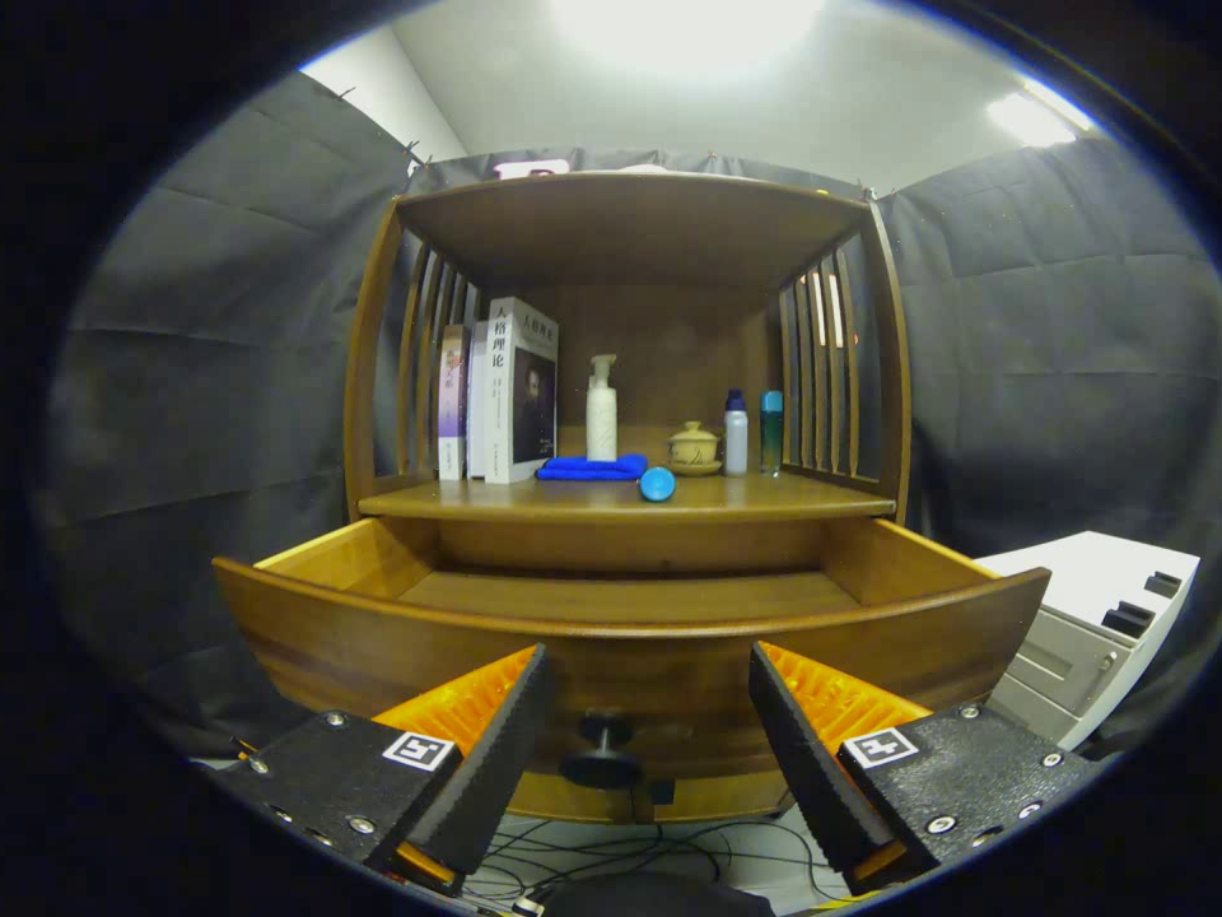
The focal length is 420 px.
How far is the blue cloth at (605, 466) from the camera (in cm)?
54.8
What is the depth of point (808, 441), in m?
0.594
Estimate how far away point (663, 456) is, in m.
0.691
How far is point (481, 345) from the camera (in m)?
0.499
